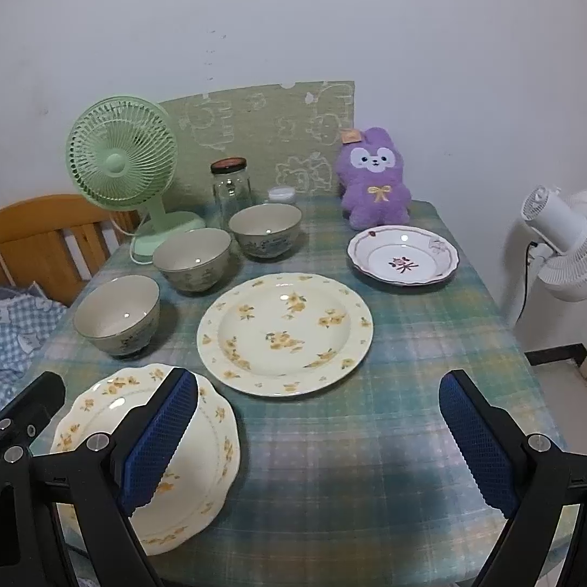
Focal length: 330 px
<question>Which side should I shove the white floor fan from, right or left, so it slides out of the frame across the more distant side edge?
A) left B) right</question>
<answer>B</answer>
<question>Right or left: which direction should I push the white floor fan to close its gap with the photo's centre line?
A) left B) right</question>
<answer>A</answer>
